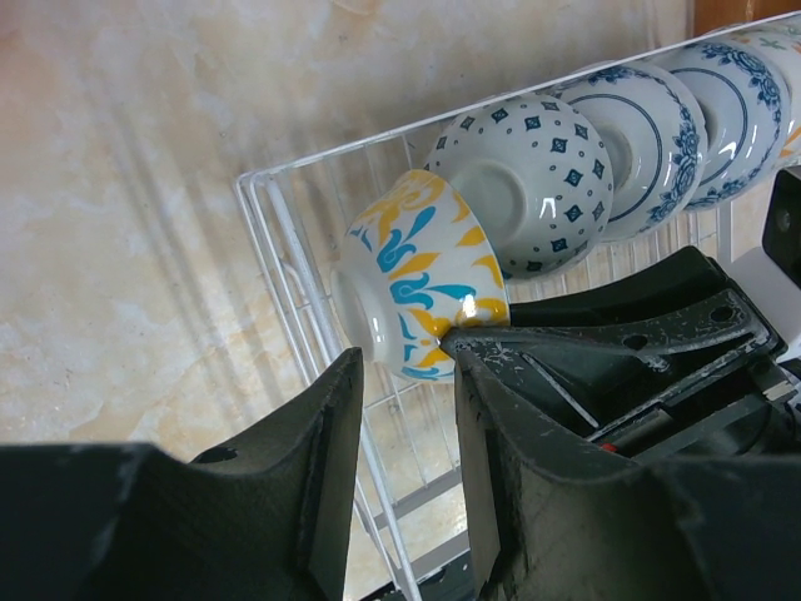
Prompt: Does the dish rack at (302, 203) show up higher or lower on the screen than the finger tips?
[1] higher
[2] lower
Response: 1

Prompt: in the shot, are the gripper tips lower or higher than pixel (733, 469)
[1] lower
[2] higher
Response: 2

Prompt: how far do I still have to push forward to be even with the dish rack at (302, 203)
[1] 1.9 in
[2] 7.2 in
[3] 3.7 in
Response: 2

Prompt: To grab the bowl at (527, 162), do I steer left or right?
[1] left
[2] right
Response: 2

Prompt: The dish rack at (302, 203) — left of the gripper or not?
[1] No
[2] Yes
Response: 2

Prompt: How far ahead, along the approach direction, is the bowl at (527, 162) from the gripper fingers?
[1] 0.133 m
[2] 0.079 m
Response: 1

